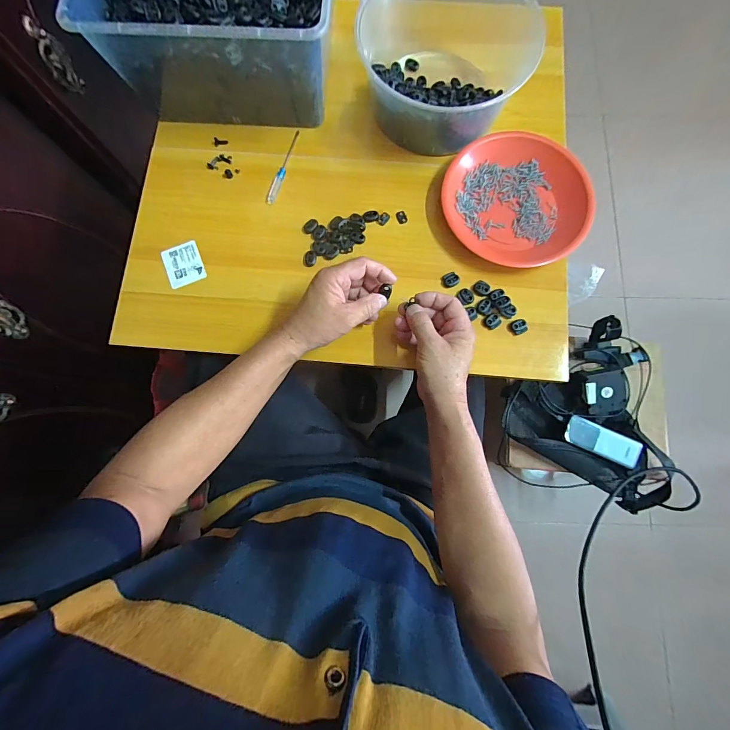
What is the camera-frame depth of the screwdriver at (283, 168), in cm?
50.7
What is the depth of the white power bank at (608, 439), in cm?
66.6
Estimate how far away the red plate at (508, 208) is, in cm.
47.8
